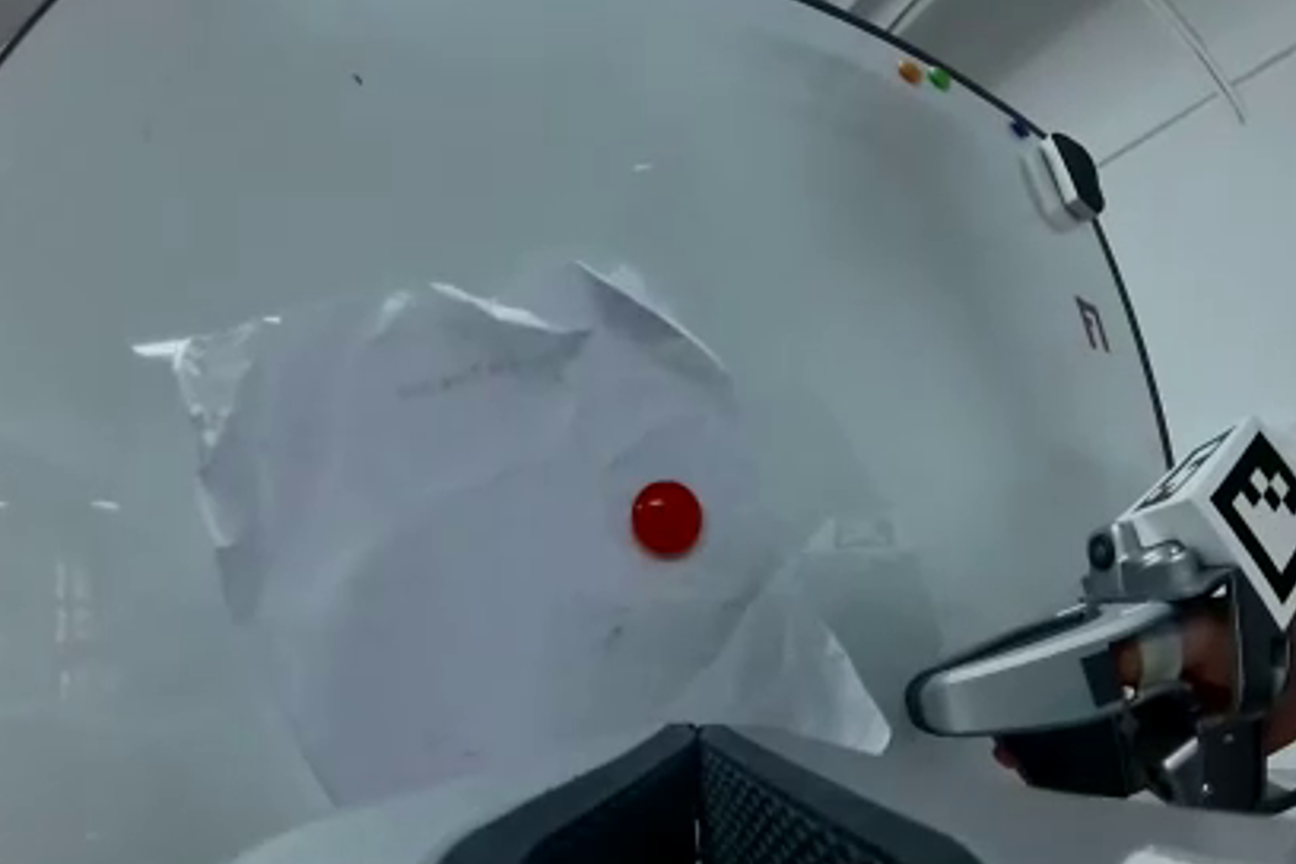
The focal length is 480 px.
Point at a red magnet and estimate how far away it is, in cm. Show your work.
Position in the image: (668, 516)
Opposite edges: (667, 481), (667, 560)
Size in pixels = 560 - 481 = 79 px
True size: about 3.4 cm
Distance = focal length * true size / size in pixels = 480 * 3.4 / 79 = 20.7 cm
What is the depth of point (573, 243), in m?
0.212
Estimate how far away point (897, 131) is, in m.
0.335
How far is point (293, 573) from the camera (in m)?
0.144
